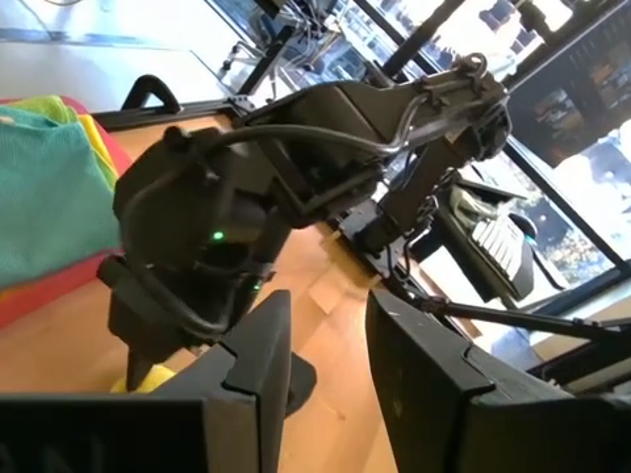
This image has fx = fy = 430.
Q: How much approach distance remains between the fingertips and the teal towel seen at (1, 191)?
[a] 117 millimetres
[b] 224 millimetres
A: [b] 224 millimetres
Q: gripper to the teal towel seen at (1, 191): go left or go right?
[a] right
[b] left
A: [b] left
